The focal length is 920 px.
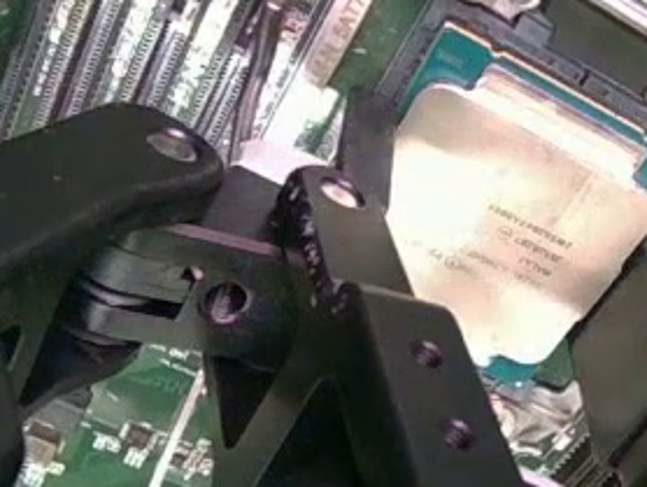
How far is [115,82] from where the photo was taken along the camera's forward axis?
0.149m

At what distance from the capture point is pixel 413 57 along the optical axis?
5.51 inches

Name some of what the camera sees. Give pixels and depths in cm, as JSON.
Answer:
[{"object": "cpu", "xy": [513, 206], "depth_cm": 14.0}]

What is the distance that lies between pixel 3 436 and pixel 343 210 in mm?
54

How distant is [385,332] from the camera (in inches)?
3.36

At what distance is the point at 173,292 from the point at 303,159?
3.3 centimetres

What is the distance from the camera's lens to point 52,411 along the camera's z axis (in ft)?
0.625

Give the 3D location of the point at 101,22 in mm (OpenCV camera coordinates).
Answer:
(-33, -33, 145)

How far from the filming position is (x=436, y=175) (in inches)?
5.49

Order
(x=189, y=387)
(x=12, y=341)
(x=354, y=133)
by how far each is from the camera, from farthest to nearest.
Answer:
1. (x=189, y=387)
2. (x=354, y=133)
3. (x=12, y=341)

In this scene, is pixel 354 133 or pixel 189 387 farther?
pixel 189 387

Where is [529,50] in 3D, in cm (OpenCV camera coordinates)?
(3.1, -2.9, 13.6)

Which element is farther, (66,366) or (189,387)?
(189,387)

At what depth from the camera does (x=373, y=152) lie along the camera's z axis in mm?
131

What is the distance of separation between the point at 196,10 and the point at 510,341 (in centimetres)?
7.3

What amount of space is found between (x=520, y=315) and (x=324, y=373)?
6.8cm

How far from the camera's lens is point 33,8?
144 mm

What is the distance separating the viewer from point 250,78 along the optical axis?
147 millimetres
